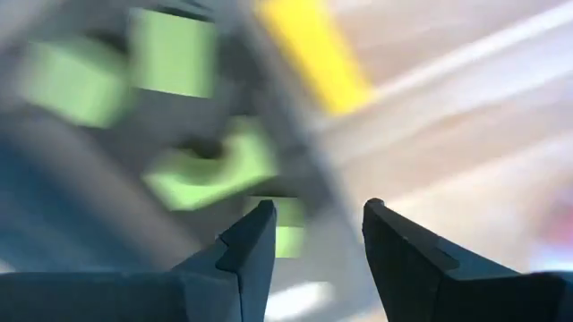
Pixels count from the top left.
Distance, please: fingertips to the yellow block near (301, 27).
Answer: 10.2 centimetres
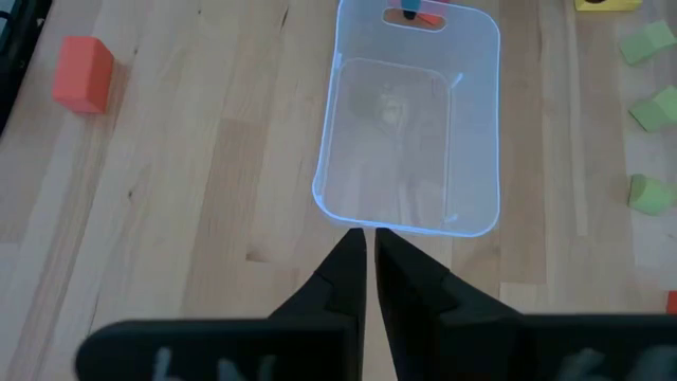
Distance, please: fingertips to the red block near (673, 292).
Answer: 40.1 centimetres
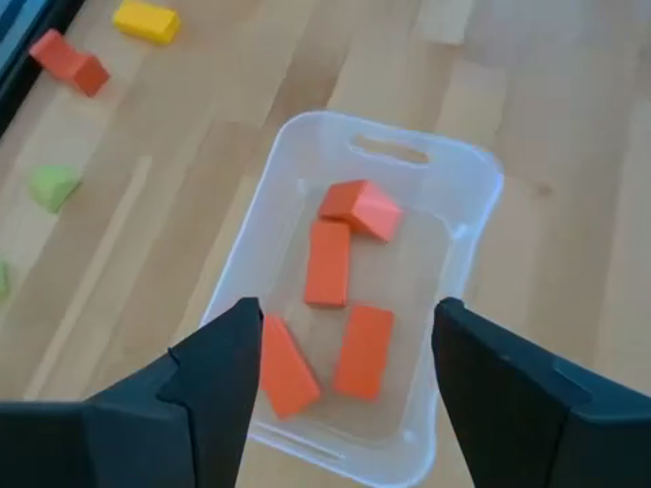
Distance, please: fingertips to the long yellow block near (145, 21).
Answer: 42.9 centimetres
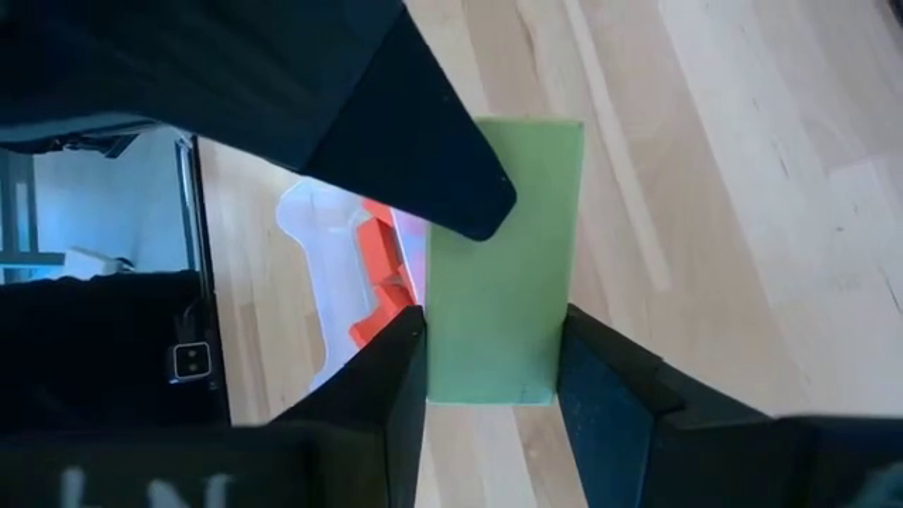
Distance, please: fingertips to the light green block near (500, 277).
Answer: 2.2 centimetres
